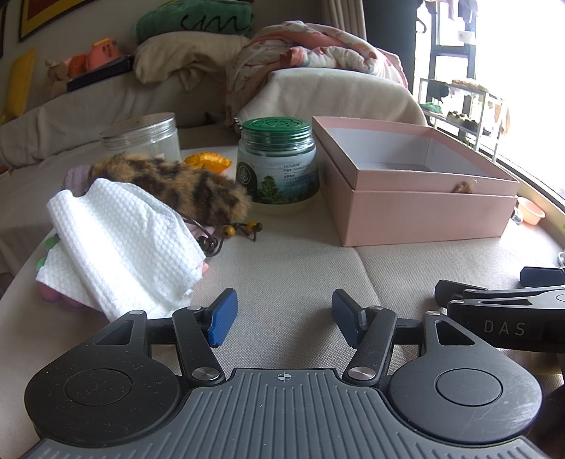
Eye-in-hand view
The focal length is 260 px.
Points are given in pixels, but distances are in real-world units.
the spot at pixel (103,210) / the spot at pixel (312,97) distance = 36.1 centimeters
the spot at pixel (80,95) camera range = 76.1 centimeters
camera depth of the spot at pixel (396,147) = 35.7 centimeters
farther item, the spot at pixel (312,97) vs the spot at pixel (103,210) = the spot at pixel (312,97)
